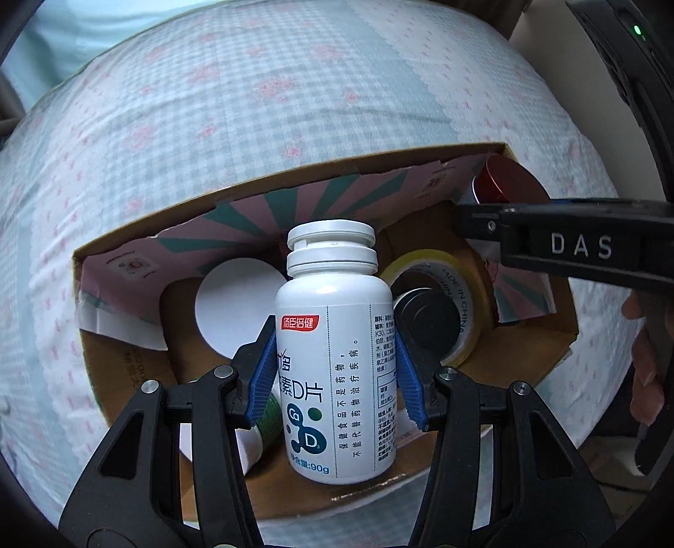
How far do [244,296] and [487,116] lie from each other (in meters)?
0.387

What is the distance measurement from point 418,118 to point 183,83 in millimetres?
306

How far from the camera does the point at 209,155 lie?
0.221 metres

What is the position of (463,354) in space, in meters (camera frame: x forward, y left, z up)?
(0.171, -0.096, -0.073)

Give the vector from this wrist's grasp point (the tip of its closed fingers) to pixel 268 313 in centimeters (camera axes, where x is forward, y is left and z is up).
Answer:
(2.9, 4.3, -0.1)

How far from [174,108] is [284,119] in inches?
5.71

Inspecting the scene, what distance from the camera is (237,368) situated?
8.0 cm

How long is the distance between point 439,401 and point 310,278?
61 mm

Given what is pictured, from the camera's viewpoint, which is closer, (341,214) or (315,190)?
(315,190)

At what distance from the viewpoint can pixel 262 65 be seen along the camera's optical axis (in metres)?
0.256

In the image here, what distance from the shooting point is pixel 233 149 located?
0.226 metres

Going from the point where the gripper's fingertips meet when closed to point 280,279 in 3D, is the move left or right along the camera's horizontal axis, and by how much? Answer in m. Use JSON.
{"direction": "left", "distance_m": 0.037}

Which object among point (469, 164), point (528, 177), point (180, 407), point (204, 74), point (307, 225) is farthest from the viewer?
point (204, 74)

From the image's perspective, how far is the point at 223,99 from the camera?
0.238 meters

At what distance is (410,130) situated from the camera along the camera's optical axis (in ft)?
0.858

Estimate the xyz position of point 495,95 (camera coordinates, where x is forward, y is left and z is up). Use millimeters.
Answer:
(310, -263, 270)

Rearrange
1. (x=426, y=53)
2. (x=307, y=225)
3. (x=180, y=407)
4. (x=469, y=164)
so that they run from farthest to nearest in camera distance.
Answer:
(x=426, y=53) > (x=469, y=164) > (x=307, y=225) > (x=180, y=407)

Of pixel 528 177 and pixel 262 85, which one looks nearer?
pixel 528 177

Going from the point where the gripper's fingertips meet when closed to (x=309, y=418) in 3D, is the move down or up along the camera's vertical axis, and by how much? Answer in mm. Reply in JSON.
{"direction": "down", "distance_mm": 23}

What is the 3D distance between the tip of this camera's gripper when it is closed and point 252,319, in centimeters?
5.9

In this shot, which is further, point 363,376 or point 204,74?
point 204,74

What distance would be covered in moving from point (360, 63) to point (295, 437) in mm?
387

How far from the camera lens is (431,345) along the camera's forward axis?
16.8cm

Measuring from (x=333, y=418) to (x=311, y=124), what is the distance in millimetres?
256

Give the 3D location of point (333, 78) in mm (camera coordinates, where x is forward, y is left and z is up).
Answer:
(262, 5, 219)

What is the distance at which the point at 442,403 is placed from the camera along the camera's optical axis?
6.6 cm

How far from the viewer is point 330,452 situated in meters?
0.076
